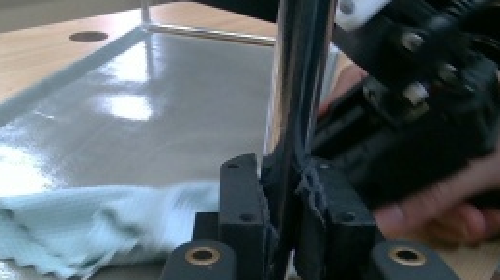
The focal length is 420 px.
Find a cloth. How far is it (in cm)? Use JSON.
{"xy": [68, 232], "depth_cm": 22.8}
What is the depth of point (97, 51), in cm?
48.0
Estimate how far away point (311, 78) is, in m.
0.081
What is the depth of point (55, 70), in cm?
44.0
